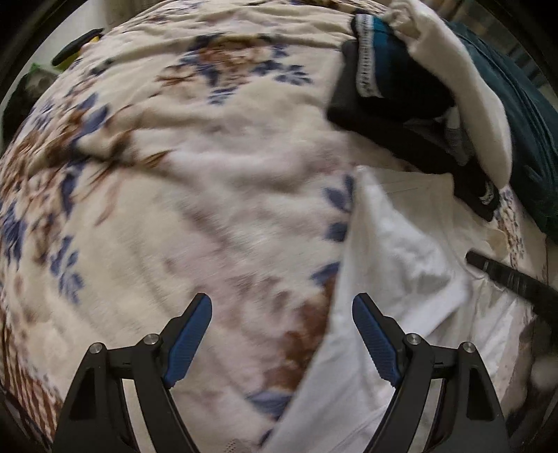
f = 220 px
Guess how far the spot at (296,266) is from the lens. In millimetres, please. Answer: ~141mm.
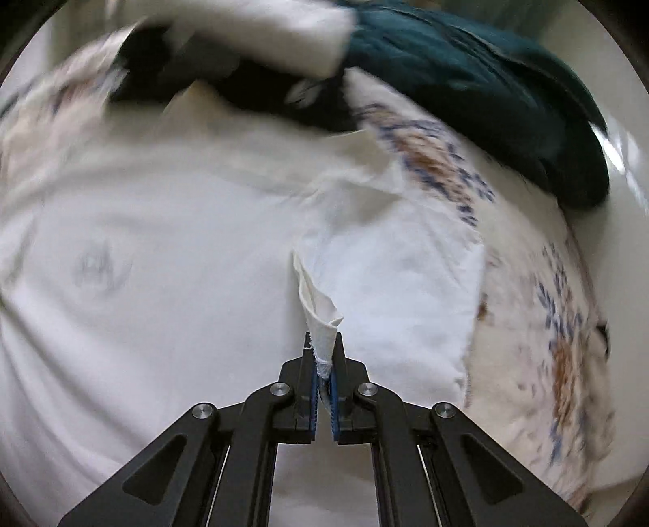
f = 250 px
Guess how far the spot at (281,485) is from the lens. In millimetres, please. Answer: ~77mm.
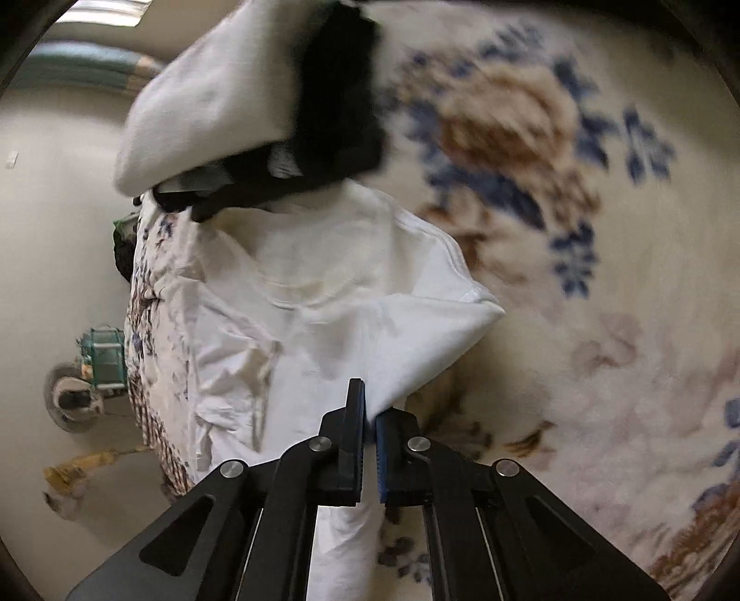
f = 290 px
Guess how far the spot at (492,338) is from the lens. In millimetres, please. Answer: ~137mm.
